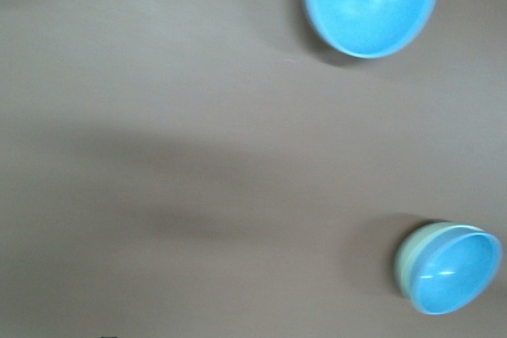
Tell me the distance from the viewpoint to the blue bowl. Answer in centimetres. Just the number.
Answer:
53.2
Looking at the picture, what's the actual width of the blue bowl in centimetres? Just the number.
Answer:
13.7
